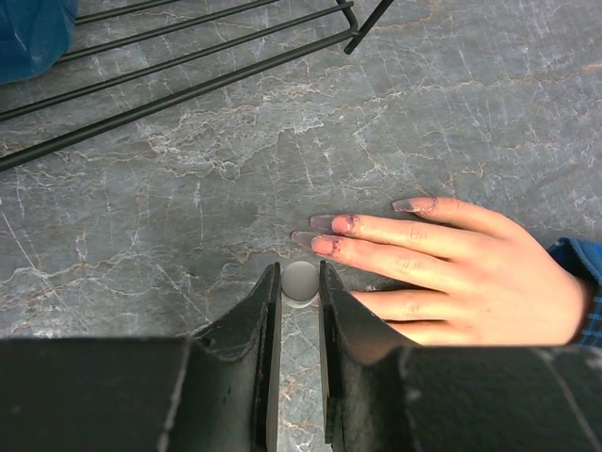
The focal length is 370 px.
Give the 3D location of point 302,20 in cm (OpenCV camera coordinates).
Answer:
(-0.2, -11.6, 20.6)

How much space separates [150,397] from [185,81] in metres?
0.188

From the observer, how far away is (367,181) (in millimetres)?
224

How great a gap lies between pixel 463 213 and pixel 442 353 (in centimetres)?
20.5

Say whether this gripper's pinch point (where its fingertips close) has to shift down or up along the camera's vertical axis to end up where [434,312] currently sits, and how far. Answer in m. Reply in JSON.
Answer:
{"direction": "down", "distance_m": 0.028}

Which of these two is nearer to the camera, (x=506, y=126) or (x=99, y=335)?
(x=99, y=335)

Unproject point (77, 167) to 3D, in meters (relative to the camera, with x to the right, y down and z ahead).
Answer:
(-0.102, -0.027, 0.163)

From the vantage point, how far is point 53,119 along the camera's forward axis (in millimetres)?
161

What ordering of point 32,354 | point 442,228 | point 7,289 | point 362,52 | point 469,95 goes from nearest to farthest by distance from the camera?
point 32,354 < point 7,289 < point 442,228 < point 362,52 < point 469,95

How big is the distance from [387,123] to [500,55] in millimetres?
144

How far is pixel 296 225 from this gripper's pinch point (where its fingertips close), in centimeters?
5.5

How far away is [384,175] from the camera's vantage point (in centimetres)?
23.0

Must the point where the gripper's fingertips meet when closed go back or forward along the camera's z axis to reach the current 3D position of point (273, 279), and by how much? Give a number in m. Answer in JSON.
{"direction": "back", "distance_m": 0.022}

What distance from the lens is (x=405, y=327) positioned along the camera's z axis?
0.203 m

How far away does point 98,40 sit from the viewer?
17.5cm

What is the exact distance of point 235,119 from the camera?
0.647ft

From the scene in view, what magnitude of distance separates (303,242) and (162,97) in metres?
0.103

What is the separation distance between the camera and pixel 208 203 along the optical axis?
0.184 meters

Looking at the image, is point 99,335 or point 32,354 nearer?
point 32,354

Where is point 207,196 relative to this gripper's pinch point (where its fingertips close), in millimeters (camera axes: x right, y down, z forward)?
(-48, -34, 35)

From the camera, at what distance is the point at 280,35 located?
8.54 inches

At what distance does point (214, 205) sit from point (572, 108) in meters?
0.333

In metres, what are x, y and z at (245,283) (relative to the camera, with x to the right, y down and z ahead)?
(-0.030, 0.028, 0.185)

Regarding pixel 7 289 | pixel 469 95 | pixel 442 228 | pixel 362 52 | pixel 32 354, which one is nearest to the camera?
pixel 32 354

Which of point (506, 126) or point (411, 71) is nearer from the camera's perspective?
point (411, 71)

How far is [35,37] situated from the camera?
0.143 m

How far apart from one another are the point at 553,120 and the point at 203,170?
30.1 centimetres
